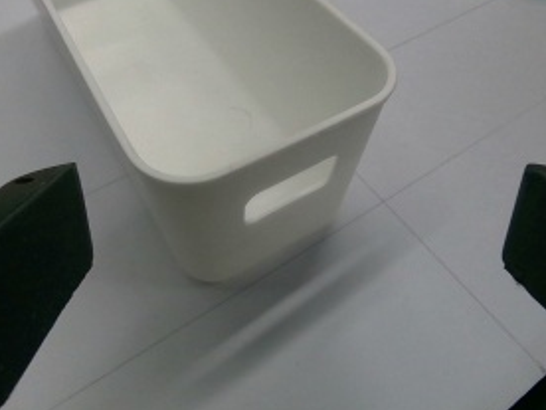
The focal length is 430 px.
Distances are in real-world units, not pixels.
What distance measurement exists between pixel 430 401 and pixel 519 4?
310 mm

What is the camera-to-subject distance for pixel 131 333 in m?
0.193

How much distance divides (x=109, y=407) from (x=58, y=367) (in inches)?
1.19

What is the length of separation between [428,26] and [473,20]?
37 millimetres

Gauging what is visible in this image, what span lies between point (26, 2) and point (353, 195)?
0.939 ft

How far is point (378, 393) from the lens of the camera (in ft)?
0.597

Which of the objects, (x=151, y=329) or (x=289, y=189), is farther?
(x=289, y=189)

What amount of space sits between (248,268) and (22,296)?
14.5cm

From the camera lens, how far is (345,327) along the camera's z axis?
0.646 feet

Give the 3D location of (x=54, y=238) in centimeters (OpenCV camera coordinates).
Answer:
(-4.1, 0.6, 7.9)

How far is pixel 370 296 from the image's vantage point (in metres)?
0.206

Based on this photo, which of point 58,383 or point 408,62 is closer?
point 58,383

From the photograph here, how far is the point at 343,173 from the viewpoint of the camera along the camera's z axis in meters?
0.177

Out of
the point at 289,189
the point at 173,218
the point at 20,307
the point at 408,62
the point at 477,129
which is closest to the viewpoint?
the point at 20,307

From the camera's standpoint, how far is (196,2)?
285mm

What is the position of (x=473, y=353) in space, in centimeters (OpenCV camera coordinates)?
(9.1, 6.7, 19.2)

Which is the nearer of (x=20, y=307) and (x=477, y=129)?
(x=20, y=307)

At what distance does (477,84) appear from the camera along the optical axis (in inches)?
11.31

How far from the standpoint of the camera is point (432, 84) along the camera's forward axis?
0.286 m

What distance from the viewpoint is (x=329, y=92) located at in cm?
19.2

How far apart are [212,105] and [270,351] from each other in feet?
0.504

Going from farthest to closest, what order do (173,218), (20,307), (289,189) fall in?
(289,189) → (173,218) → (20,307)

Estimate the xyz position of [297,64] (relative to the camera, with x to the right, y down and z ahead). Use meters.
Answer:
(0.012, -0.067, 0.206)
